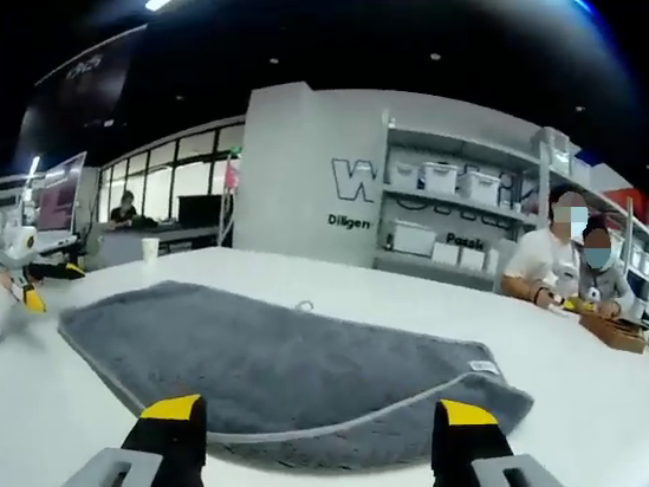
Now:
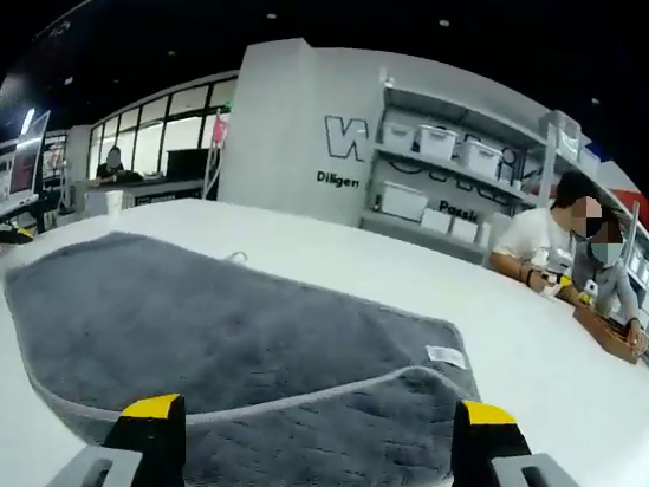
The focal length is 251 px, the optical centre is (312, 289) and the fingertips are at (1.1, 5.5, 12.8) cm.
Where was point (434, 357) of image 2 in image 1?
[476, 368]
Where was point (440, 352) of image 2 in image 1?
[479, 365]
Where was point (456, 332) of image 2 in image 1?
[487, 350]
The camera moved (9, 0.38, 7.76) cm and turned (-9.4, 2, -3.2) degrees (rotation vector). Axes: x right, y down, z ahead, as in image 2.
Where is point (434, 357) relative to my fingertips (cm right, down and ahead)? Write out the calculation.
Same point in image 1: (476, 368)
Lens distortion: too large to triangulate
Depth by eye ≈ 24.8 cm
Right of the camera ≈ 13.5 cm
Down from the camera ≈ 7.6 cm
From the fingertips = (right, down, depth) − fingertips = (13.5, 7.6, 24.8) − (1.1, 5.5, 12.8) = (12.4, 2.1, 12.0) cm
Between the fingers? no
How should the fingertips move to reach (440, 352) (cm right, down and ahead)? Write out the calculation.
Same point in image 1: (479, 365)
Lens distortion: too large to triangulate
Depth by eye ≈ 25.6 cm
Right of the camera ≈ 14.7 cm
Down from the camera ≈ 7.3 cm
From the fingertips = (right, down, depth) − fingertips = (14.7, 7.3, 25.6) − (1.1, 5.5, 12.8) = (13.6, 1.8, 12.8) cm
Between the fingers? no
